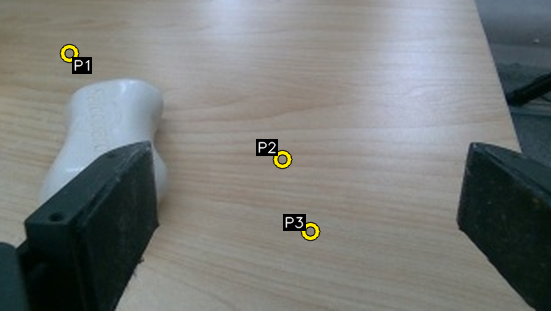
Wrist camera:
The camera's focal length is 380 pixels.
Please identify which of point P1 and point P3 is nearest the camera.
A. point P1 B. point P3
B. point P3
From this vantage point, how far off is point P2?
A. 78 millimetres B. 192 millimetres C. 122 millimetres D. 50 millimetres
B. 192 millimetres
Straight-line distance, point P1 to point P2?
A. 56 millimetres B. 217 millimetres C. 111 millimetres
B. 217 millimetres
